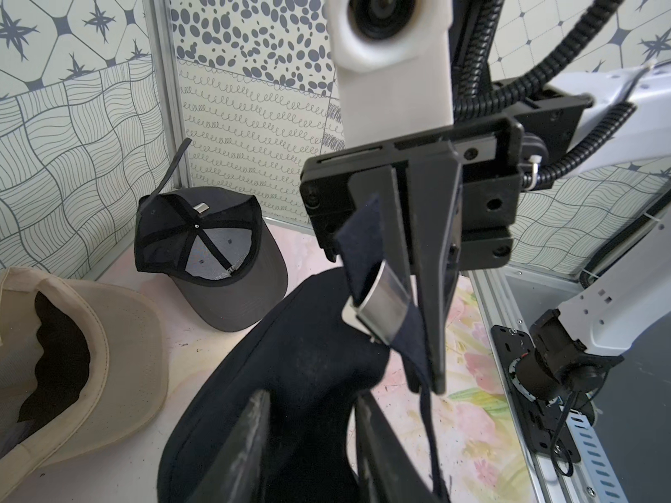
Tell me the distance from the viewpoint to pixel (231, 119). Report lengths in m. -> Approx. 0.599 m.
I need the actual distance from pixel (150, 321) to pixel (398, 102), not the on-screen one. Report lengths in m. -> Approx. 0.422 m.
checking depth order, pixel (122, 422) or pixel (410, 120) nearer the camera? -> Pixel (410, 120).
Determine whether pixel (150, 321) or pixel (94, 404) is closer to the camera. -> Pixel (94, 404).
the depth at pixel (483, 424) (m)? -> Approx. 0.447 m.
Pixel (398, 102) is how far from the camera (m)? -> Approx. 0.120 m.
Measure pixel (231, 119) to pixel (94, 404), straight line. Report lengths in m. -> Approx. 0.529 m.
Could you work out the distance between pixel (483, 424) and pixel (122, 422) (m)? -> Approx. 0.486 m.
